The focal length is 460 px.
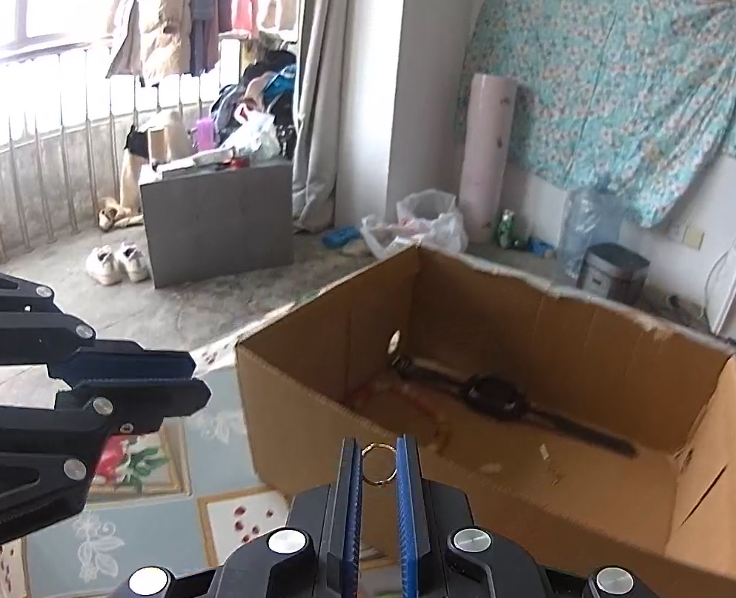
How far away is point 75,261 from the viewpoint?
171.0 centimetres

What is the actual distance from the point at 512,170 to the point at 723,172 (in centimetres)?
99.2

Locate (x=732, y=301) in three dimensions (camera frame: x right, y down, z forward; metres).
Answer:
(1.452, -0.028, 1.395)

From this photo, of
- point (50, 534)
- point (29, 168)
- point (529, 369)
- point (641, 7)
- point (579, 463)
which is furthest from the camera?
point (29, 168)

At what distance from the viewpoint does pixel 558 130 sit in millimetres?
1818

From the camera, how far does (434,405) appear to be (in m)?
0.368

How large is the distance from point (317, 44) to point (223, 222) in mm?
818

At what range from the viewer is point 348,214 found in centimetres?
199.0

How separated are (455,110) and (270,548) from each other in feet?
7.295

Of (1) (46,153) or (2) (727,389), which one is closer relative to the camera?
(2) (727,389)

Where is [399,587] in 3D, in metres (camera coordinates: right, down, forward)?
(0.017, 0.166, 0.226)

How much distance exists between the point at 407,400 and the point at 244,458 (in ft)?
0.468

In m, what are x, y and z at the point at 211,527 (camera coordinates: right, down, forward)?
(-0.103, 0.144, 0.254)

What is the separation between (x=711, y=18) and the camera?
3.918ft

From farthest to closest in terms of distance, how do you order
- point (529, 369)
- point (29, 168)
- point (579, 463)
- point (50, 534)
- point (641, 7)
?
point (29, 168) > point (641, 7) > point (529, 369) > point (579, 463) > point (50, 534)

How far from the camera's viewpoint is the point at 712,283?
1585 mm

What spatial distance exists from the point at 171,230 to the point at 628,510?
1.501 metres

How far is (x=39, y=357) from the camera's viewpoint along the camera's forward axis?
0.428 ft

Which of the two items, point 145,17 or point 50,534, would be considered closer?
point 50,534

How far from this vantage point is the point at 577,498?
0.282 metres

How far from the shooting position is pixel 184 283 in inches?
60.98

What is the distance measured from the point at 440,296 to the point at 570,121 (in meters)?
1.785

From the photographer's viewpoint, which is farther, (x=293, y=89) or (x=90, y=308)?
(x=293, y=89)
